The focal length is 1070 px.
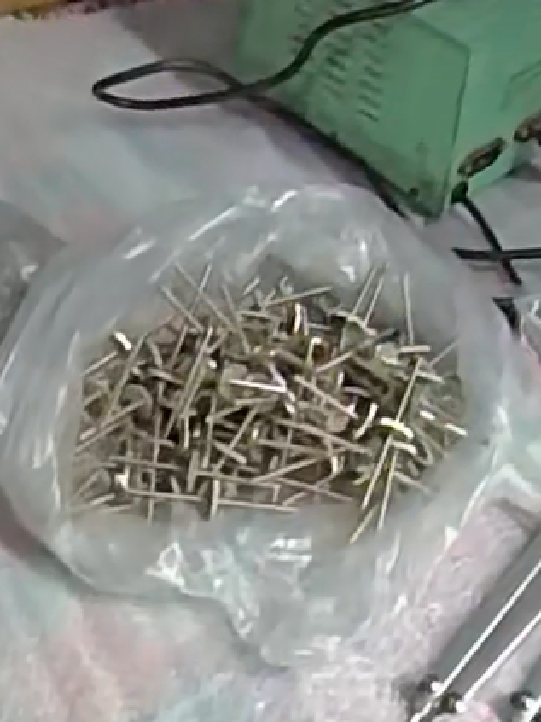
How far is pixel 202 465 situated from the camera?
39.0cm

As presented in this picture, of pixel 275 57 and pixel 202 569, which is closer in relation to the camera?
pixel 202 569

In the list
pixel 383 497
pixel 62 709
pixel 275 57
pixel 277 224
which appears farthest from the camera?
pixel 275 57

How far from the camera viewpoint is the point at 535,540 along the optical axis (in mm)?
385

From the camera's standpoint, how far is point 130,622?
36.3cm

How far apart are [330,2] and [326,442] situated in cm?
21.3

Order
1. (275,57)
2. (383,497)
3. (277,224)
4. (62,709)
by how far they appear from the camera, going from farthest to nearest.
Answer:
1. (275,57)
2. (277,224)
3. (383,497)
4. (62,709)

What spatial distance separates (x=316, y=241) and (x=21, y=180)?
0.183m

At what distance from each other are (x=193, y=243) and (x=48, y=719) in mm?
194

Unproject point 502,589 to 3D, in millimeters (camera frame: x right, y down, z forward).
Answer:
(82, 81, 374)

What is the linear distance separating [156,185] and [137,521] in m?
0.221

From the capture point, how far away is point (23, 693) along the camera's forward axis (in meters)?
0.346

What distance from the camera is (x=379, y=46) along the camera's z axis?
0.471 meters

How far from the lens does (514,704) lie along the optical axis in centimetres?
34.5

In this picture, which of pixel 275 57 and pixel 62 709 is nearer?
pixel 62 709

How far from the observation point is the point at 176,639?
1.180ft

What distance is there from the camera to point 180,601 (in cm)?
36.7

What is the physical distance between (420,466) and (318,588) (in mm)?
64

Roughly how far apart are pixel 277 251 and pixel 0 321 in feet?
0.376

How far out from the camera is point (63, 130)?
54.9 centimetres

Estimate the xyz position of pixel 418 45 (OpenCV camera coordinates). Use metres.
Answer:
(0.063, -0.135, 0.455)

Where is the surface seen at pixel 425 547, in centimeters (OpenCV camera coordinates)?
(5.4, 6.4, 36.6)

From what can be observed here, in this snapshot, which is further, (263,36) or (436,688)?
(263,36)
